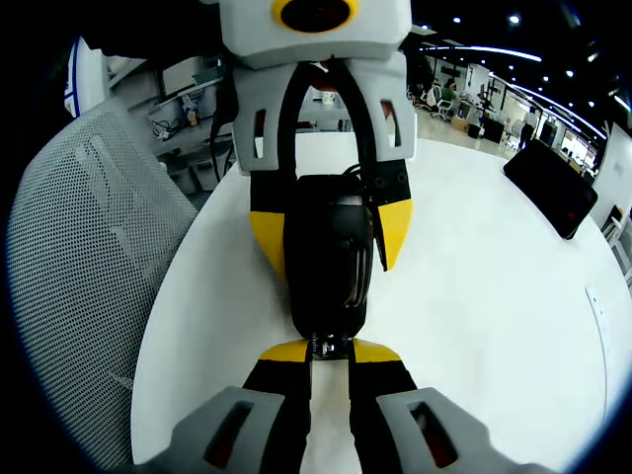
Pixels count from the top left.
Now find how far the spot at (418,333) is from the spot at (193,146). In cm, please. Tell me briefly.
Roughly 155.4 centimeters in a straight line.
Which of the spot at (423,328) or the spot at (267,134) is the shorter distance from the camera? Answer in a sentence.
The spot at (267,134) is nearer the lens.
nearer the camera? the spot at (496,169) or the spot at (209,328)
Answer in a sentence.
I'd say the spot at (209,328).
